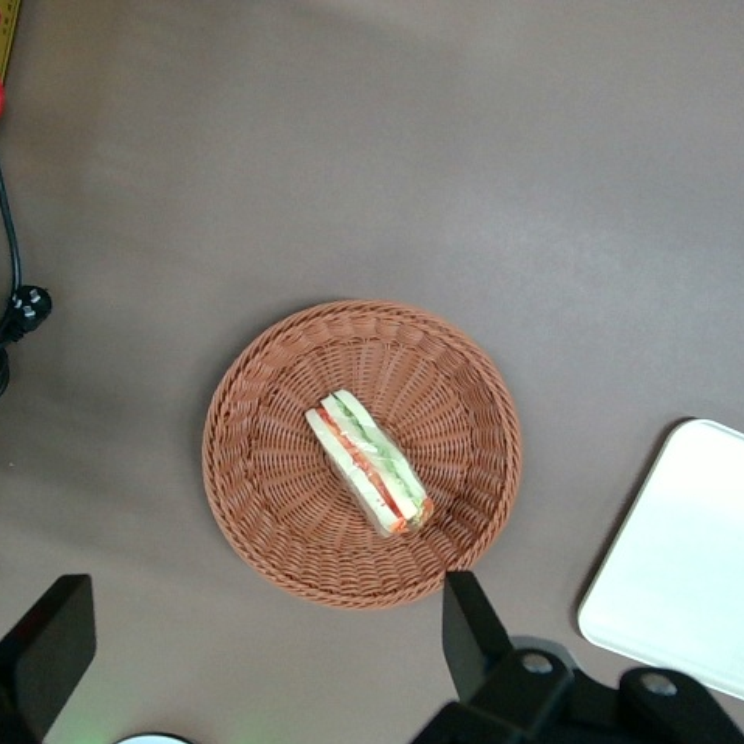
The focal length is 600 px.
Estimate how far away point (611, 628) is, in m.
0.643
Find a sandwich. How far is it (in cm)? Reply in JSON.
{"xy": [367, 465], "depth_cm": 51.1}
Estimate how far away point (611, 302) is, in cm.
58.6
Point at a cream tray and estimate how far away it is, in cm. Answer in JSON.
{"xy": [729, 591], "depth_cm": 63.7}
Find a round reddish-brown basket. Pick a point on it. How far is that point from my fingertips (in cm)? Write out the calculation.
Where the fingertips would meet: pixel (299, 573), depth ≈ 16.3 cm
Round reddish-brown basket: pixel (263, 513), depth ≈ 59.4 cm
Ahead = object depth - fingertip depth = 59.4 - 16.3 = 43.1 cm
Right of the fingertips ≈ -6.8 cm
Down from the fingertips ≈ 7.8 cm
Distance = √(ahead² + right² + down²) = √(43.1² + (-6.8)² + 7.8²) = 44.3 cm
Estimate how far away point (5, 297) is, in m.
0.575
